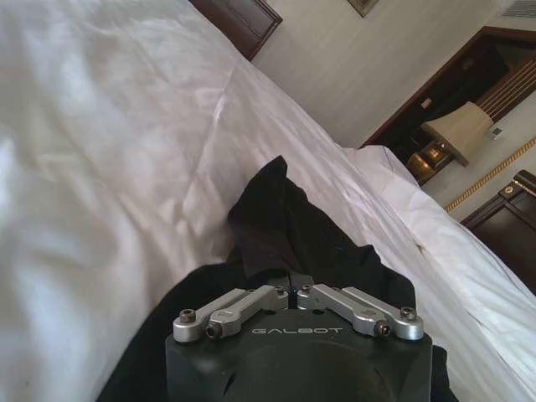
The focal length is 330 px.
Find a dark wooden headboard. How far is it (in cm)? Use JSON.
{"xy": [248, 21], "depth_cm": 256.8}
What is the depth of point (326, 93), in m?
3.380
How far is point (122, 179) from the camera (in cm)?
27.0
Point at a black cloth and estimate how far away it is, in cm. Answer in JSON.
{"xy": [307, 242], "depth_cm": 42.4}
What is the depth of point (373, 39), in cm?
314.5
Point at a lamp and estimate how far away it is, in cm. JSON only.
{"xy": [462, 129], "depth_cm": 222.2}
